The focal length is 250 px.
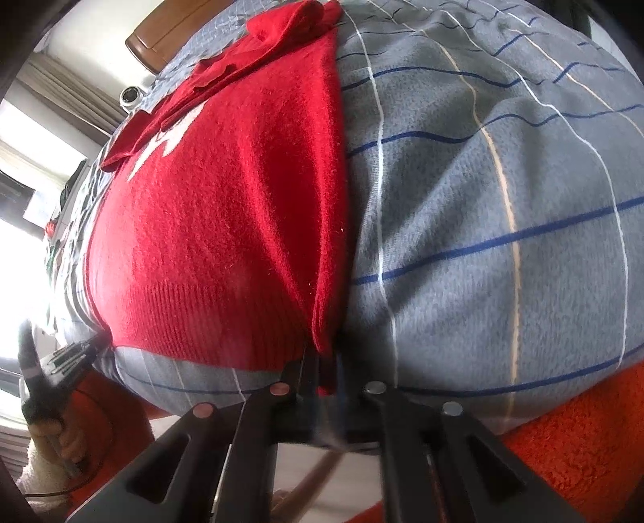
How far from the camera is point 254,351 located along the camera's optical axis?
0.107 metres

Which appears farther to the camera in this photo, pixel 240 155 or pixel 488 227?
pixel 240 155

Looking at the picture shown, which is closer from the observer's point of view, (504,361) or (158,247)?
(504,361)

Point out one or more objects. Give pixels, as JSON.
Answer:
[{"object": "wooden headboard", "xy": [169, 36]}]

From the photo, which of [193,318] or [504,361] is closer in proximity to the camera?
[504,361]

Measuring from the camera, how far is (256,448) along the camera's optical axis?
0.049 meters

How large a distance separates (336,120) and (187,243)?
0.097m

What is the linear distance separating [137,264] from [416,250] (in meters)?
0.171

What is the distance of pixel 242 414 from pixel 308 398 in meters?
0.021

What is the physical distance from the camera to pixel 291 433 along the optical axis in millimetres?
62

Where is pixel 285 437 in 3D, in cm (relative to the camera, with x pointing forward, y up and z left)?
(6.1, -4.7, 1.2)

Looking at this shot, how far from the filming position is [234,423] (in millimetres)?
62

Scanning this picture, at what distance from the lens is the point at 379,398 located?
0.223 feet

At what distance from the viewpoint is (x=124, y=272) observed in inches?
5.71

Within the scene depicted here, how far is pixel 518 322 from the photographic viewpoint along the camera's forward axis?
60mm

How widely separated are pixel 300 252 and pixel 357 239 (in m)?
0.023

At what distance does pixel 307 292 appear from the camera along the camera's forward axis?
0.324 feet

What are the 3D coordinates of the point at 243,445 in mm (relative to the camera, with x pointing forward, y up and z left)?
(49, -42, 21)
